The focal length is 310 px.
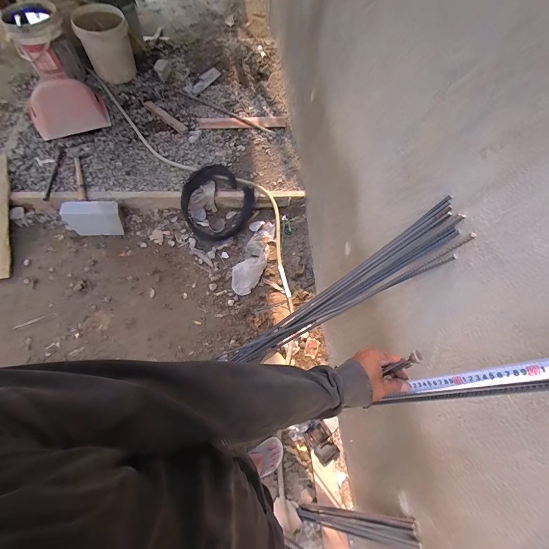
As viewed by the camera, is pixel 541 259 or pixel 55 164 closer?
pixel 541 259

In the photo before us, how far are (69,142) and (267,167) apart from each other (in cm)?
129.7

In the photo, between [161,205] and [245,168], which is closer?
[161,205]

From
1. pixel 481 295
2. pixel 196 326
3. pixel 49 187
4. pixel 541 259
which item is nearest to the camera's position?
pixel 541 259

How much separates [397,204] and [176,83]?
2.30 meters

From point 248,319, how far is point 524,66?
1335mm

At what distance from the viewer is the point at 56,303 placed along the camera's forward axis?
1.57 metres

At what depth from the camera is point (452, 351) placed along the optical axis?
621 mm

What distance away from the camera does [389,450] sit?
919 mm

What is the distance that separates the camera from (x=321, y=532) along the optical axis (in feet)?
3.90

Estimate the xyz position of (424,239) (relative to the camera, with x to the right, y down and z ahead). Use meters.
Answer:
(0.319, -0.074, 0.656)

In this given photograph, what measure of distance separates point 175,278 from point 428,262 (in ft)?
4.44

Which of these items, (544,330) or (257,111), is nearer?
(544,330)

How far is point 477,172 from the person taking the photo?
543mm

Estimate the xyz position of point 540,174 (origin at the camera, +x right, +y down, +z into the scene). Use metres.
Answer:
(0.377, -0.142, 0.437)

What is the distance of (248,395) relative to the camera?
0.40 metres

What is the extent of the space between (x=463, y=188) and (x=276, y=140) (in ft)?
5.75

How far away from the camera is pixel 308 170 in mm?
1871

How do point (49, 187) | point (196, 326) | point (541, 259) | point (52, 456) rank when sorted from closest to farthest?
point (52, 456) → point (541, 259) → point (196, 326) → point (49, 187)

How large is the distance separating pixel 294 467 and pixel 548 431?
1085 mm

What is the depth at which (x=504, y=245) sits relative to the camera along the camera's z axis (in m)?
0.50

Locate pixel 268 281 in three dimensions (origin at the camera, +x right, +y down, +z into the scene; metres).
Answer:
(-0.035, 0.041, 1.692)

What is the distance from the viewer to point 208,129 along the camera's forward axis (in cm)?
212.8
